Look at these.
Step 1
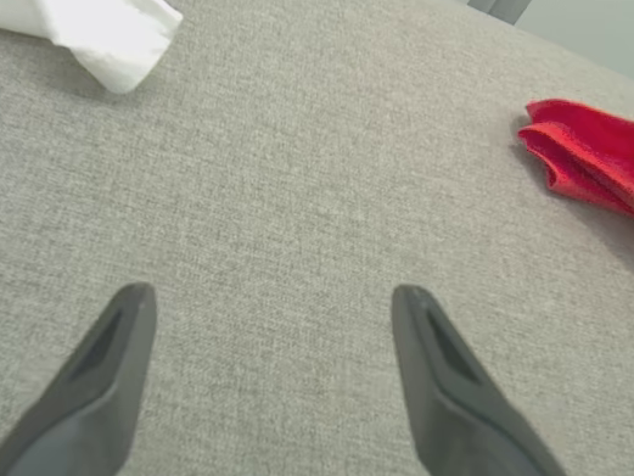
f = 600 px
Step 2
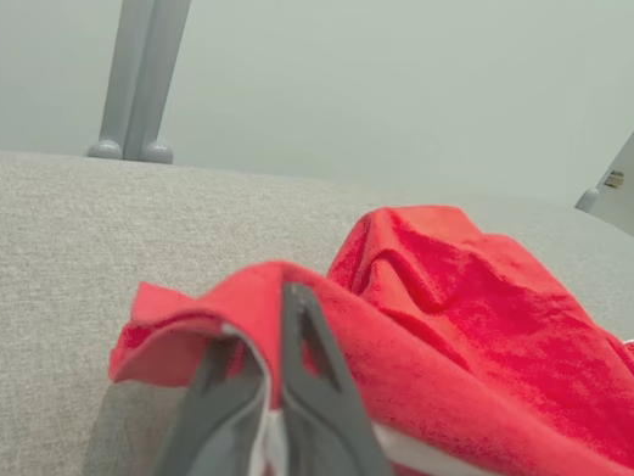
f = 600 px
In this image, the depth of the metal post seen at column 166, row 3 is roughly 62.8 centimetres.
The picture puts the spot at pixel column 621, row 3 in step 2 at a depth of 100.7 centimetres.
